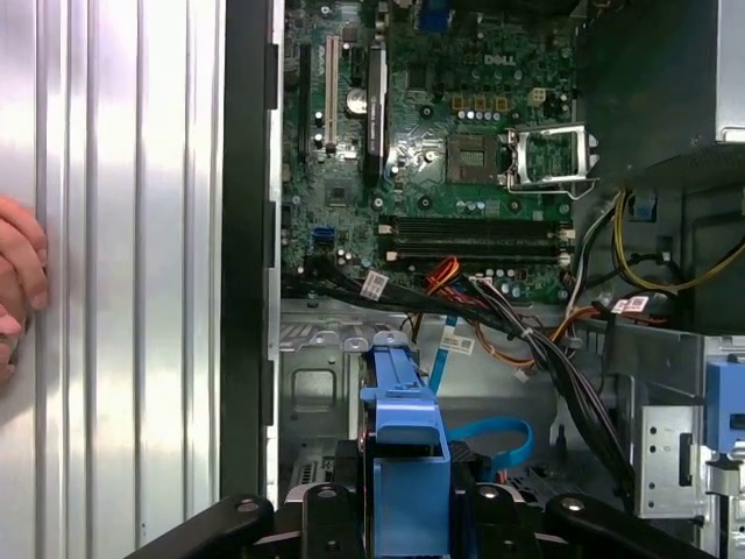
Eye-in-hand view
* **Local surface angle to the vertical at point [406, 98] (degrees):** 89°
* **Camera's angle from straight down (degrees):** 3°
